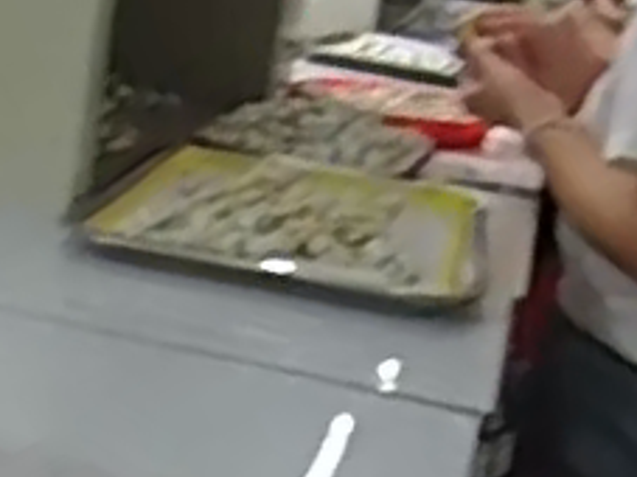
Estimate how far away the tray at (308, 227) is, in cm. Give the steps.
Endpoints: (97, 208), (487, 274)
True size ≈ 28.3 cm
Size in the image = √((487 - 97)² + (274 - 208)²) = 396 px
Focal length ≈ 1610 px
Distance = focal length · true size / size in the image = 1610 · 28.3 / 396 = 115.1 cm
